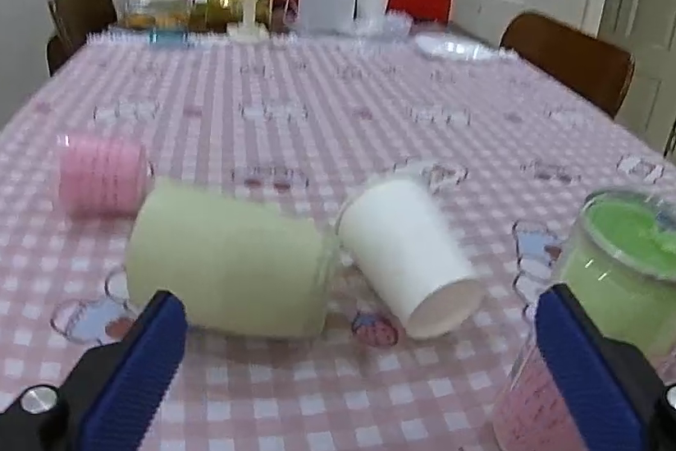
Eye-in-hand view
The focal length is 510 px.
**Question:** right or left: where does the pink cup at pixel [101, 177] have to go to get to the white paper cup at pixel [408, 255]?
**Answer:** right

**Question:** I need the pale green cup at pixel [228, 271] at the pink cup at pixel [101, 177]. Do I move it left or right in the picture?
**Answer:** left

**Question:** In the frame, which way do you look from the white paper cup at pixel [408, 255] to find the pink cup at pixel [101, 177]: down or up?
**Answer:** up

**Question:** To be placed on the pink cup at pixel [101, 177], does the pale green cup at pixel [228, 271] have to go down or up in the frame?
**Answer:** up

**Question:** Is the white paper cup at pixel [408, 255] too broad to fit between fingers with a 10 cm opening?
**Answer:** no

